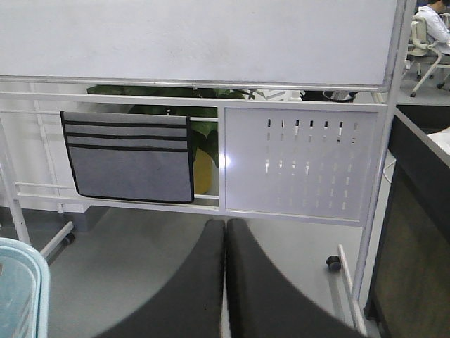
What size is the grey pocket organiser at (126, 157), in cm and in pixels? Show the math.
Physical span ≈ 41.7 cm
Edge pixels: (67, 155), (192, 160)
Span in the image = √((192 - 67)² + (160 - 155)²) = 125 px
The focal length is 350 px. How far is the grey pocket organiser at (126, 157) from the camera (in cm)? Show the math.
Distance = focal length · physical span / span in the image = 350 · 41.7 / 125 = 116.8 cm
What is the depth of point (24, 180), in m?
1.489
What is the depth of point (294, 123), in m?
0.976
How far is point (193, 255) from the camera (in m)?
0.090
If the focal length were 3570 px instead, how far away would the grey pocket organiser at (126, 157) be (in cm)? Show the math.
Distance = focal length · physical span / span in the image = 3570 · 41.7 / 125 = 1191.0 cm
